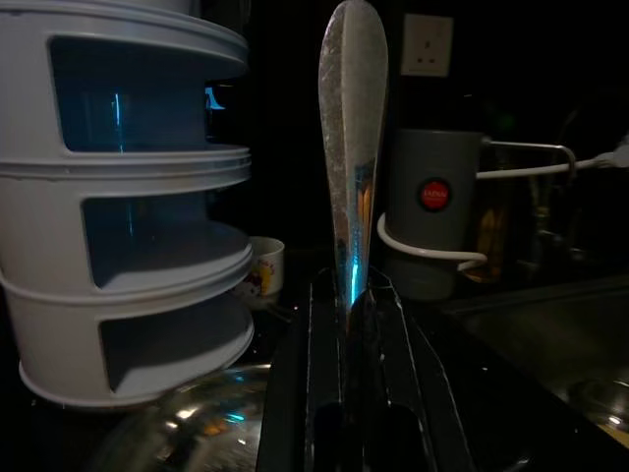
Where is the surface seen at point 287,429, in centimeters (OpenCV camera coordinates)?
(-0.5, 3.1, 6.2)

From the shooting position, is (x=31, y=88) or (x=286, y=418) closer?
(x=286, y=418)

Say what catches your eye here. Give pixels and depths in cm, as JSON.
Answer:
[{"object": "spoon", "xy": [351, 148], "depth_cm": 9.3}]

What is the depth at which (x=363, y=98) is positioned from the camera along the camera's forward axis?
3.79 inches

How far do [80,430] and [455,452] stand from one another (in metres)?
0.362

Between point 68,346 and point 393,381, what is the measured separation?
34.8 cm

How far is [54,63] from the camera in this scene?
1.046 feet

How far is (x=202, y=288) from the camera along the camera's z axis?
1.166ft

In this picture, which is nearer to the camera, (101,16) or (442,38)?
(101,16)

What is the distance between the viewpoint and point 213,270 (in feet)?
1.210

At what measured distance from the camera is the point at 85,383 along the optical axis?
1.096ft

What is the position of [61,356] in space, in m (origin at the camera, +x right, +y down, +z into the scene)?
(-0.215, 0.105, 0.333)

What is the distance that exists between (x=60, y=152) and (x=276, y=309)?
0.317 m

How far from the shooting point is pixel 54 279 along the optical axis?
31.4 centimetres

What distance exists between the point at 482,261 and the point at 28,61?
1.781 ft

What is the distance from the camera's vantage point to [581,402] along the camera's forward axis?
0.621 meters

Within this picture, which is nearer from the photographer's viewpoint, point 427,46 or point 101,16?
point 101,16

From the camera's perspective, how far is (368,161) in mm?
93
